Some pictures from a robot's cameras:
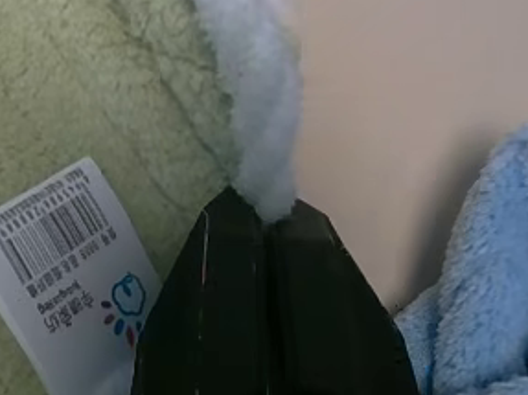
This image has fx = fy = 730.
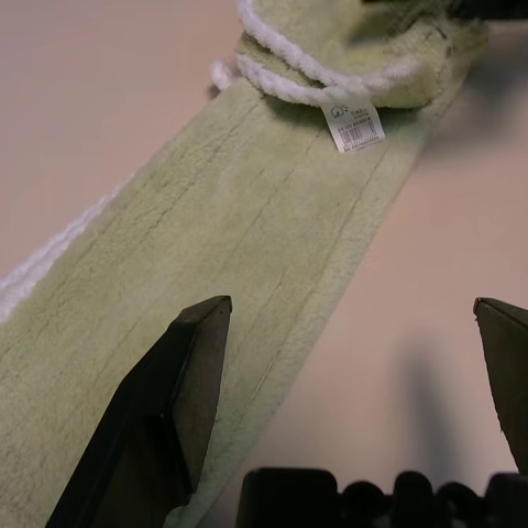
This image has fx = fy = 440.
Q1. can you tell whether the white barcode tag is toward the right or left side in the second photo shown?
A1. right

